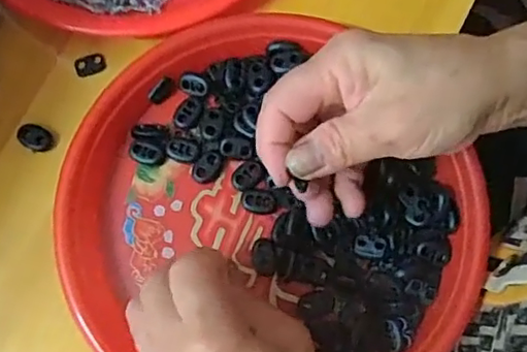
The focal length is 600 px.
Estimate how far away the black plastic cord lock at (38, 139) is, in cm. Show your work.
Edge pixels: (16, 137), (54, 137)
Real size: about 2.3 cm
Apparent size = 54 - 16 = 38 px
Distance from the camera = focal length * real size / apparent size = 600 * 2.3 / 38 = 36.3 cm
